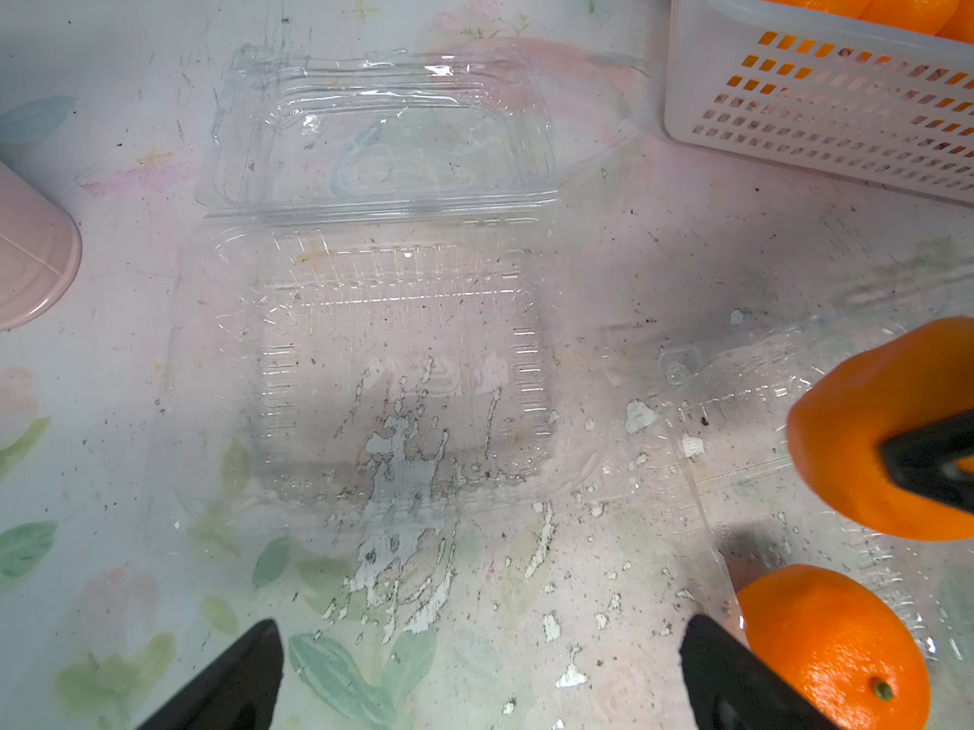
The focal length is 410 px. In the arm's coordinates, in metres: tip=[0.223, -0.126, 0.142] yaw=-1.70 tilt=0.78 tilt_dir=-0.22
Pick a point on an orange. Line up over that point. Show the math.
Orange: at (826, 634)
Spot straight below the gripper: (460, 567)
Offset right in the picture ≈ 0.159 m
Offset up in the picture ≈ -0.022 m
Picture right, in the arm's axes = (cos(yaw), sin(yaw)) = (cos(-1.70), sin(-1.70)) = (-0.129, -0.992)
Picture up, in the arm's axes = (-sin(yaw), cos(yaw)) = (0.992, -0.129)
Move = offset right * picture right + offset up * picture up = 0.159 * (-0.129, -0.992) + (-0.022) * (0.992, -0.129) = (-0.042, -0.155) m
Target = tip + move = (0.223, -0.126) + (-0.042, -0.155) = (0.181, -0.281) m
Length of the move = sqrt((-0.042)^2 + (-0.155)^2) = 0.161 m
Lined up before moving (within 0.02 m)? 0.161 >= 0.02, so no
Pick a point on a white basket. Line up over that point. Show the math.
White basket: at (895, 107)
Spot straight below the gripper: (460, 567)
Offset right in the picture ≈ 0.259 m
Offset up in the picture ≈ 0.248 m
Picture right, in the arm's axes = (cos(yaw), sin(yaw)) = (cos(-1.70), sin(-1.70)) = (-0.129, -0.992)
Picture up, in the arm's axes = (-sin(yaw), cos(yaw)) = (0.992, -0.129)
Move = offset right * picture right + offset up * picture up = 0.259 * (-0.129, -0.992) + 0.248 * (0.992, -0.129) = (0.213, -0.289) m
Target = tip + move = (0.223, -0.126) + (0.213, -0.289) = (0.436, -0.415) m
Length of the move = sqrt(0.213^2 + (-0.289)^2) = 0.359 m
Lined up before moving (within 0.02 m)? 0.359 >= 0.02, so no
